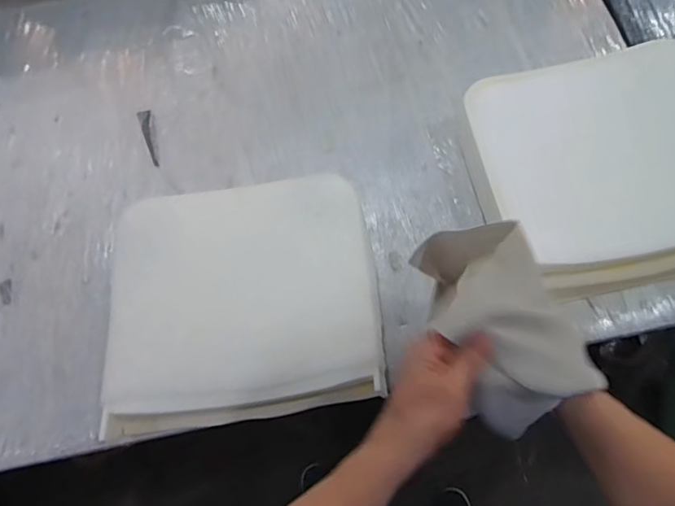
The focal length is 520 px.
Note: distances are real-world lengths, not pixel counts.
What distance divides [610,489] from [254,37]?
1168 millimetres

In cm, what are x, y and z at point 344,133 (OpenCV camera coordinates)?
(1.5, -25.9, 112.9)

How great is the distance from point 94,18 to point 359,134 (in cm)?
78.6

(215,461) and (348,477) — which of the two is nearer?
(348,477)

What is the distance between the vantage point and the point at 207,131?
3.840 feet

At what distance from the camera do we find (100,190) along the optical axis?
112.2 cm

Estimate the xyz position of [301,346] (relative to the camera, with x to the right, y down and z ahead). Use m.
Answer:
(-0.058, 0.155, 0.872)

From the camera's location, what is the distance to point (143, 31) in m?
1.32

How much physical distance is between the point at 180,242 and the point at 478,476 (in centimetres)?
100.4

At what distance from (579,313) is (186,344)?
673mm

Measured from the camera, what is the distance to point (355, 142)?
1.11 m

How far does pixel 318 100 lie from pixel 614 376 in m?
0.99

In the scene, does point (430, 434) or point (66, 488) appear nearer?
point (430, 434)

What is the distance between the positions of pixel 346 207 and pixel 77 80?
2.466ft

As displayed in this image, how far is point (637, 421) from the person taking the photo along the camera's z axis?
471mm

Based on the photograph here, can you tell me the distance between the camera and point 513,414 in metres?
0.51

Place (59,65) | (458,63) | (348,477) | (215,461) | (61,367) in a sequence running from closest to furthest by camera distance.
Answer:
(348,477) → (61,367) → (458,63) → (59,65) → (215,461)

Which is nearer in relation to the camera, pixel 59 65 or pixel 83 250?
pixel 83 250

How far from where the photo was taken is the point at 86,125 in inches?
46.80

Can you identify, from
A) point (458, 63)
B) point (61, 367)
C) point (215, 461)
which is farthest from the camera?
point (215, 461)

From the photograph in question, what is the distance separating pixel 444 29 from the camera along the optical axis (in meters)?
1.21

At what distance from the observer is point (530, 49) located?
3.843ft

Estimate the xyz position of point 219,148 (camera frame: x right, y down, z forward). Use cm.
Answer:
(-25.4, -22.7, 115.0)
